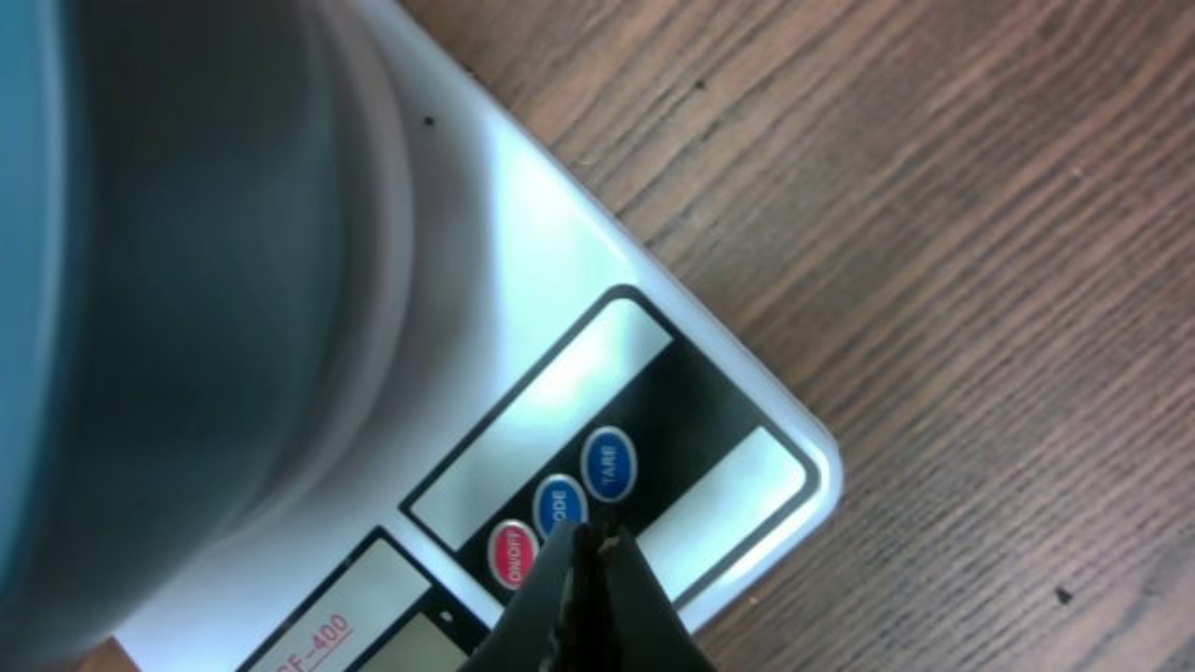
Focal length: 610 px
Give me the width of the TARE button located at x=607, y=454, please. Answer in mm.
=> Around 11 mm
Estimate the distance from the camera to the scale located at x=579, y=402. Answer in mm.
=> Around 121 mm
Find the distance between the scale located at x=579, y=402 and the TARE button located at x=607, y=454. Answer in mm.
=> Around 12 mm
